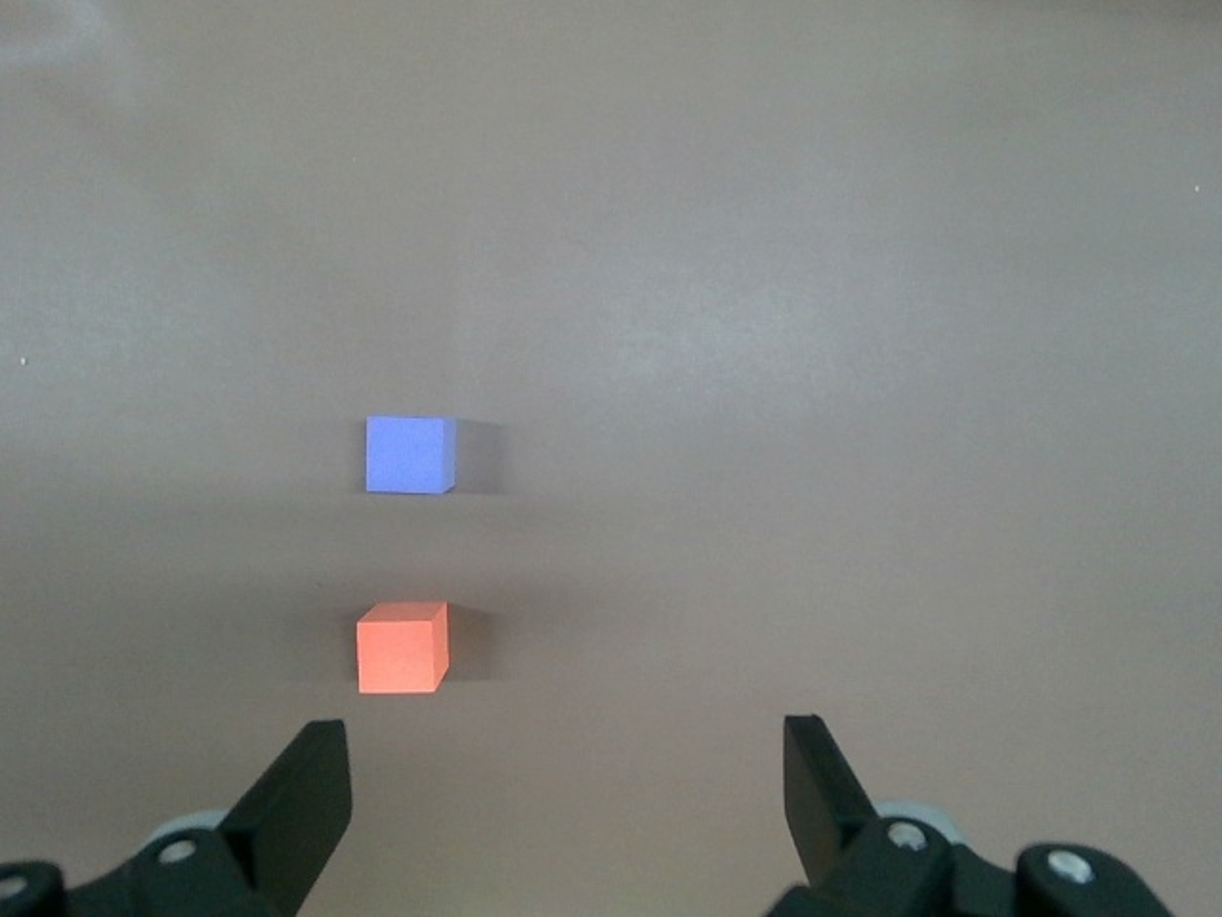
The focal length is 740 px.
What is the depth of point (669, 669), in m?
0.669
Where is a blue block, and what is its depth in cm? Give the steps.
Position in the image: (409, 449)
Endpoints: (411, 417), (411, 493)
Size in the image = 493 - 417 = 76 px
Actual size ≈ 6.0 cm
Depth = focal length · actual size / size in the image = 740 · 6.0 / 76 = 58.4 cm
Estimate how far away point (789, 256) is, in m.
0.637
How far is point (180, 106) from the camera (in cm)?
61.8
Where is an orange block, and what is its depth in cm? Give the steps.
Position in the image: (401, 635)
Endpoints: (402, 602), (402, 692)
Size in the image = 692 - 602 = 90 px
Actual size ≈ 7.5 cm
Depth = focal length · actual size / size in the image = 740 · 7.5 / 90 = 61.7 cm
